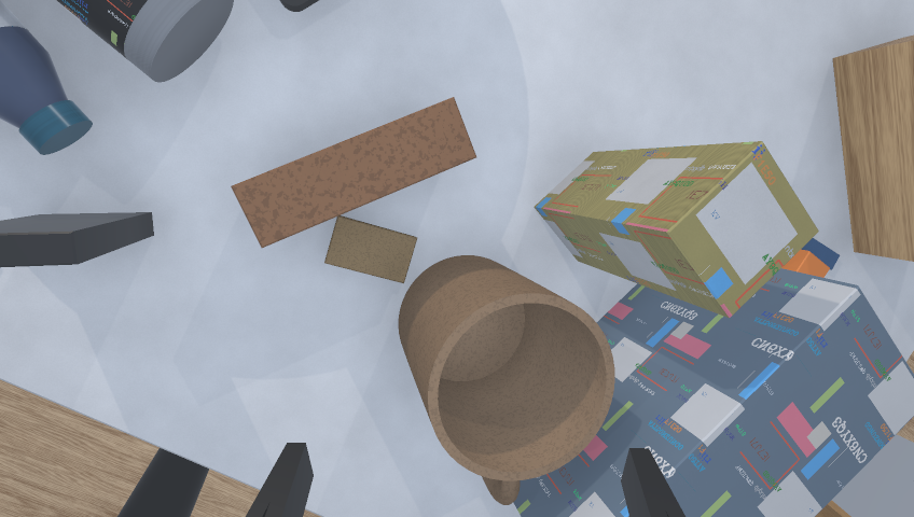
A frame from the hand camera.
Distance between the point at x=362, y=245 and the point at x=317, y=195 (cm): 8
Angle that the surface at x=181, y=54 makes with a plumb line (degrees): 0
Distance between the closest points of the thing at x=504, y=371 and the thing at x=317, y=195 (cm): 6
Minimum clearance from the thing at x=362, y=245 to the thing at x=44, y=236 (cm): 10
